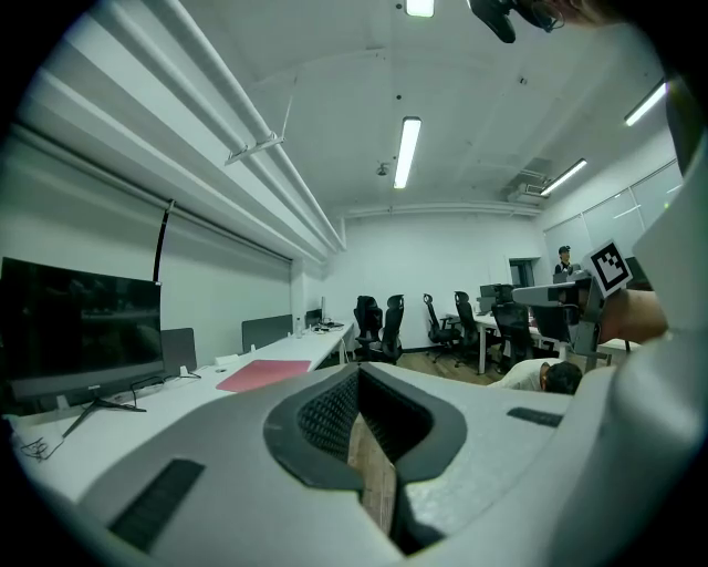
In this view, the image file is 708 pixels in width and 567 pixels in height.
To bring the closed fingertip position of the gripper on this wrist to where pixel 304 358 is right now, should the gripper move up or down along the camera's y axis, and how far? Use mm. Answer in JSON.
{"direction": "down", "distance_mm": 478}

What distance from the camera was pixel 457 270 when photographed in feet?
10.27

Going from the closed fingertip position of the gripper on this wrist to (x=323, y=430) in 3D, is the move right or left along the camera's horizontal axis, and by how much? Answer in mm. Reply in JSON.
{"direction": "left", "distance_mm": 24}

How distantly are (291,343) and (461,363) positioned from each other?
252.2 cm

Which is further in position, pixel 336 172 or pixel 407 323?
pixel 407 323

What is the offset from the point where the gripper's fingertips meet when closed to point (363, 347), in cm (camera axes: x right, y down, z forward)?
(10.3, 83.2, 205.2)

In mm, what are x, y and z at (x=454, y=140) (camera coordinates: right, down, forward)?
(1485, -2124, 1849)

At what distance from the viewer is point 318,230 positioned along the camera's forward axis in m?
2.08

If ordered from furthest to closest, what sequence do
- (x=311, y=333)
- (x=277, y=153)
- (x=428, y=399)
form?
(x=311, y=333)
(x=277, y=153)
(x=428, y=399)

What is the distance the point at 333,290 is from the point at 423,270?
1.84 m

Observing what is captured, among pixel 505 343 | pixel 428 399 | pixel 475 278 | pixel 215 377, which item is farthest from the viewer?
pixel 475 278

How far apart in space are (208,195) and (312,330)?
1.81 meters

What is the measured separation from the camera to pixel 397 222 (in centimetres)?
337.2

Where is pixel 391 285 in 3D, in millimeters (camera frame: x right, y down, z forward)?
(704, 74, 3238)

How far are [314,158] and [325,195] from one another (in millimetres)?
953

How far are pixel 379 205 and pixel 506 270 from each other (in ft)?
10.32

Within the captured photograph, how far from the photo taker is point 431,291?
3.13 meters

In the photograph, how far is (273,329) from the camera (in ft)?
4.87

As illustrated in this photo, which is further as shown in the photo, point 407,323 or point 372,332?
point 407,323

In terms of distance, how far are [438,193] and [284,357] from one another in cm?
392.3

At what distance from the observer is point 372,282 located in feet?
10.78

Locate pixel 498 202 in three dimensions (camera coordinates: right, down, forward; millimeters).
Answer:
(3159, -1752, 2826)

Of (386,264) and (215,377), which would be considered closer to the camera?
(215,377)

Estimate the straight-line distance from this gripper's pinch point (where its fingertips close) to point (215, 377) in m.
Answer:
1.01

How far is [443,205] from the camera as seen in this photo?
2948mm

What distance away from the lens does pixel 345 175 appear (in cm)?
263.0

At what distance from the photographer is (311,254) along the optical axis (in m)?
2.83
